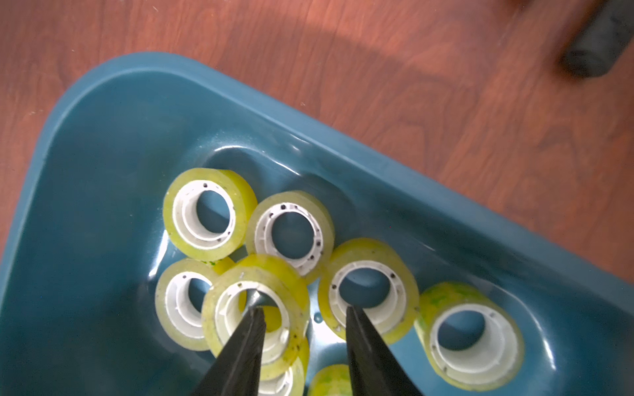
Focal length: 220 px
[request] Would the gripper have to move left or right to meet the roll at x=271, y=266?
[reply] Relative to the gripper, the roll at x=271, y=266 is on the left.
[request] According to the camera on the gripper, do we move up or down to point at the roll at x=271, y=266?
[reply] To be aimed dead at the roll at x=271, y=266, I should move in my camera view up.
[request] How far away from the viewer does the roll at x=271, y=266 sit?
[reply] The distance between the lens and the roll at x=271, y=266 is 10.3 cm.
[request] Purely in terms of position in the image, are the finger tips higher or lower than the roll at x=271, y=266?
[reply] In the image, the finger tips appear lower than the roll at x=271, y=266.
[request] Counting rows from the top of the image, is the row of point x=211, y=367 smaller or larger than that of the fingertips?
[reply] The row number is larger for point x=211, y=367.
